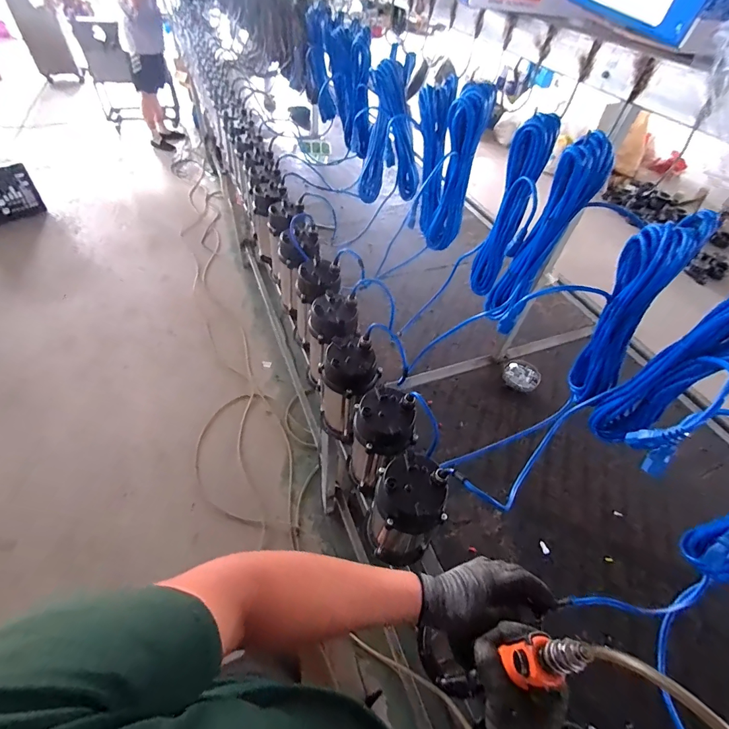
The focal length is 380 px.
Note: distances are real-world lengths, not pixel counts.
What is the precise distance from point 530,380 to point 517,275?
49.1 cm

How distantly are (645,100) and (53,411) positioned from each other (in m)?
2.485

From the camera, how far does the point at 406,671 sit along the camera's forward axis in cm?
112.4

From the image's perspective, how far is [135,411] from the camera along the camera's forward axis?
2.007 meters

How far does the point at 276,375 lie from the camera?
2012 millimetres

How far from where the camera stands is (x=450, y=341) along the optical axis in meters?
1.167

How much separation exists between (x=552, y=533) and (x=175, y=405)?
173.6cm

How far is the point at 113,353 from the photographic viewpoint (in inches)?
81.93

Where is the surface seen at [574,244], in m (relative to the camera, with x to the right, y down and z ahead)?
(0.482, -0.275, 0.861)

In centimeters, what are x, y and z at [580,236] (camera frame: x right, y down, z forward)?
(48.5, -28.9, 84.6)

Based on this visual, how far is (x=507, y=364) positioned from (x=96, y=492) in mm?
1869

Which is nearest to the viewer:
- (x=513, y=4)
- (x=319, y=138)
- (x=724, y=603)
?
(x=513, y=4)

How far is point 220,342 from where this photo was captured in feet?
7.008

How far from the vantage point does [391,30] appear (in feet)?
3.406

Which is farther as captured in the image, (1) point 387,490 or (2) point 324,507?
(2) point 324,507

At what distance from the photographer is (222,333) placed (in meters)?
2.179

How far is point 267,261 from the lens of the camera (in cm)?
134.4

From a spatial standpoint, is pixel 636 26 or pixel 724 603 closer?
pixel 636 26

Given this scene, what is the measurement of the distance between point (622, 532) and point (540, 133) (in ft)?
2.796

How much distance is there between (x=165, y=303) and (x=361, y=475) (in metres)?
1.960

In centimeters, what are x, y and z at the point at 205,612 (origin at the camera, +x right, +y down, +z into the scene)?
(-12.9, 20.1, 30.4)

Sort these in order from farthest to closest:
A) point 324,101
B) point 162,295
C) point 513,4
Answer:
point 162,295
point 324,101
point 513,4

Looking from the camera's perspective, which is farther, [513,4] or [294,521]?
[294,521]
